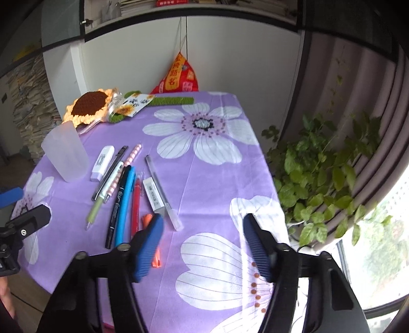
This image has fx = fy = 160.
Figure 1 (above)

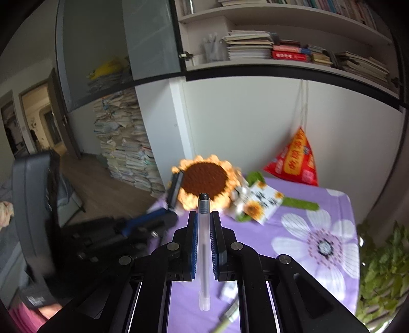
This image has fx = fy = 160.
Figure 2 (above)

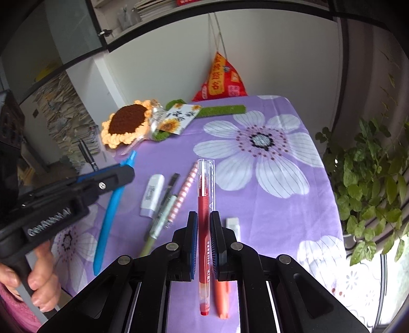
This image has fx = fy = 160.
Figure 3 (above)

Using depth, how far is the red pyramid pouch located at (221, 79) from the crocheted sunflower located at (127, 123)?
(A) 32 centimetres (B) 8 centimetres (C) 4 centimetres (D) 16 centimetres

A

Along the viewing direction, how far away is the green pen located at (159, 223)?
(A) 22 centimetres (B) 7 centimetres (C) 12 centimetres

A

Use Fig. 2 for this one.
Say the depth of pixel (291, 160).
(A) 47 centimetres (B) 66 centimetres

A

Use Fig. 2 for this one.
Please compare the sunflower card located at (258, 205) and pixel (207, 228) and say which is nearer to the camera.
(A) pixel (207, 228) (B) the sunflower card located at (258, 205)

A

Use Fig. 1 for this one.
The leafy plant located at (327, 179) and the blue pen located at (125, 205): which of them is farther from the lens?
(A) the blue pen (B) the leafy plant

B

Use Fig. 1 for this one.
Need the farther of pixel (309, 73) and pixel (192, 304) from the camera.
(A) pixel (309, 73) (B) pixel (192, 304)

A

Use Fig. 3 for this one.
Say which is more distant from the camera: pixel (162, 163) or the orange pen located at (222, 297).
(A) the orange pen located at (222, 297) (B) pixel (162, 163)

B

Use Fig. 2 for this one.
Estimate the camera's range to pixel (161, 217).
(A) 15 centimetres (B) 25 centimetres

A

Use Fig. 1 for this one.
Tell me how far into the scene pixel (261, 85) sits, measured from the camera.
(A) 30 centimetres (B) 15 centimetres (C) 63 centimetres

C

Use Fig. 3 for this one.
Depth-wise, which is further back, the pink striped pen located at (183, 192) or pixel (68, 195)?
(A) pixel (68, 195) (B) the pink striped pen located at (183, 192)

B

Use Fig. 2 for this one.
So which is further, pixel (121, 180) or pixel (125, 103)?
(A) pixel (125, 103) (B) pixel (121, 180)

B

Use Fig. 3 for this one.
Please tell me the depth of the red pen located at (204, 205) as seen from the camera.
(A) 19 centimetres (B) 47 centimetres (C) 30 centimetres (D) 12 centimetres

D

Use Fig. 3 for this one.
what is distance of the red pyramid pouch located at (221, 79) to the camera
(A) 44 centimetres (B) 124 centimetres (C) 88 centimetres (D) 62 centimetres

A

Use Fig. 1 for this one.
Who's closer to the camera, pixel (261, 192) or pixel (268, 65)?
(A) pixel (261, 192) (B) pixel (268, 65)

A

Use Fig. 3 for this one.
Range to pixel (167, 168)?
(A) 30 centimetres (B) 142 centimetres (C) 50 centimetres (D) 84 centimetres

A

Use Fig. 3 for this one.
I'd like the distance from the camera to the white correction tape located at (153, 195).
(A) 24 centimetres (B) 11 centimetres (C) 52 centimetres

A

